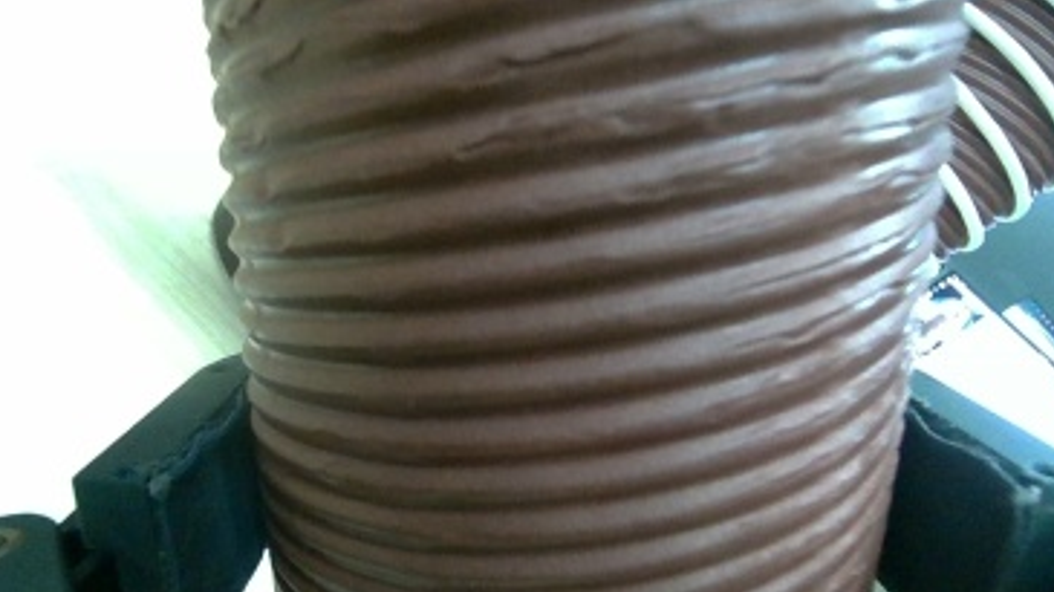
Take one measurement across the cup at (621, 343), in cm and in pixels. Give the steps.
Actual size ≈ 6.3 cm
Opposite edges: (249, 343), (902, 343)
Size in the image = 902 - 249 = 653 px
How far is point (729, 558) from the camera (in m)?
0.054
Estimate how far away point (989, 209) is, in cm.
18.8
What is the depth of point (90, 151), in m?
0.211
